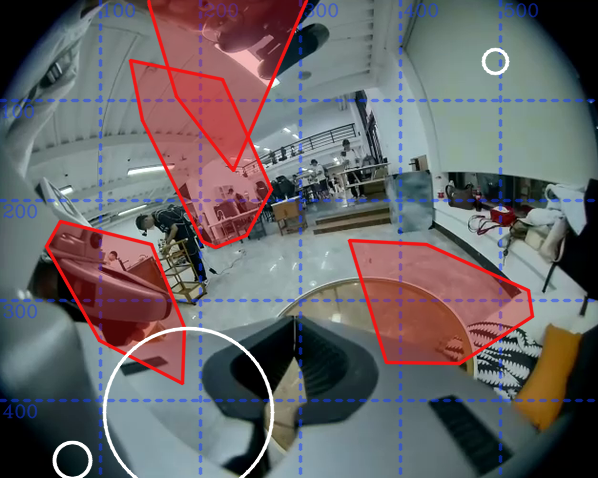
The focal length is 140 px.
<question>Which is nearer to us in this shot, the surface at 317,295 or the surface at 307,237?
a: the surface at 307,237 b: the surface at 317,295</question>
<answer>b</answer>
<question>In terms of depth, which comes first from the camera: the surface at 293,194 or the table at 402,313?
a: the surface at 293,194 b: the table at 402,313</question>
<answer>b</answer>
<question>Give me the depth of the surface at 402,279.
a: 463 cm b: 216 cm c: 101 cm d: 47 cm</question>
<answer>c</answer>
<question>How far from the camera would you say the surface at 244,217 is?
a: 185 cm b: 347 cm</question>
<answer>b</answer>
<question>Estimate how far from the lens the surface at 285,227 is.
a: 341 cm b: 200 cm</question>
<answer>a</answer>
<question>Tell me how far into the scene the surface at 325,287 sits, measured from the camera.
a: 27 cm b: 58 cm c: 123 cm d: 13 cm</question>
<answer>b</answer>
